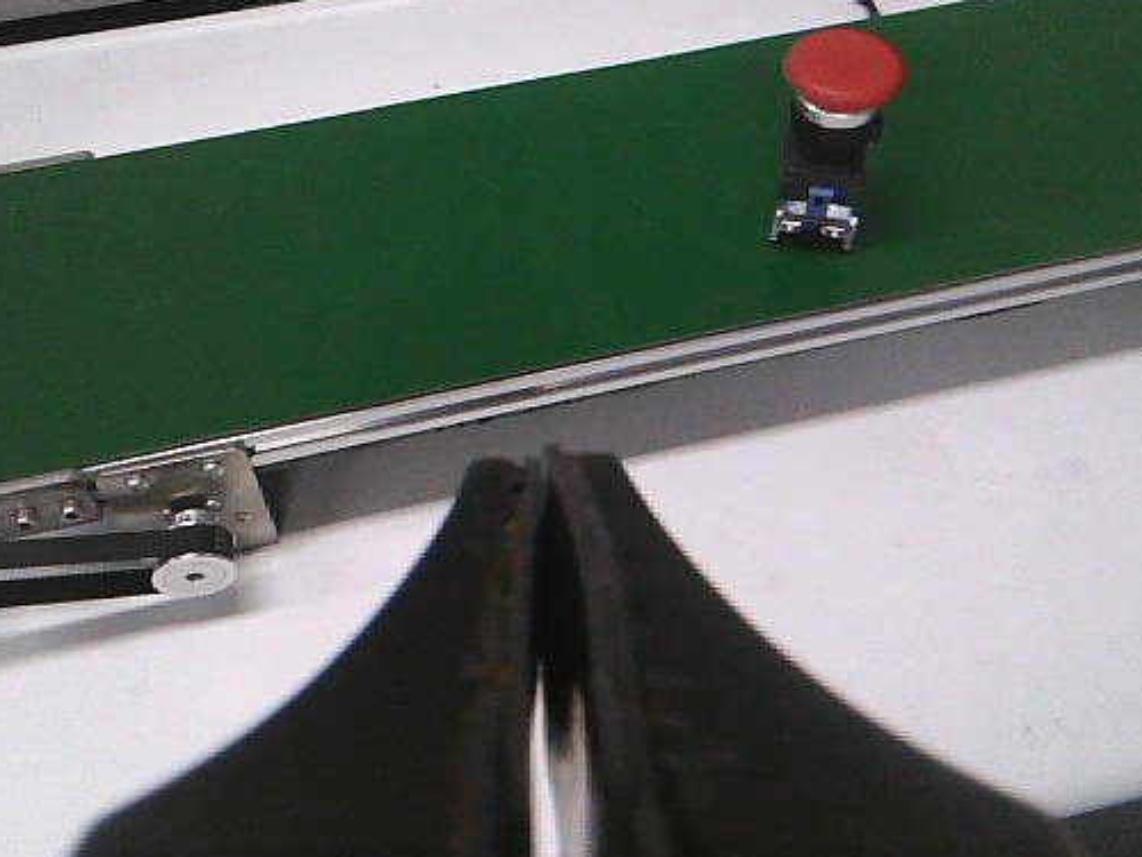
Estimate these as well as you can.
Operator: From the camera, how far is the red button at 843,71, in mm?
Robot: approx. 374 millimeters
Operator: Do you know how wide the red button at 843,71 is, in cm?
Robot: approx. 3.9 centimeters
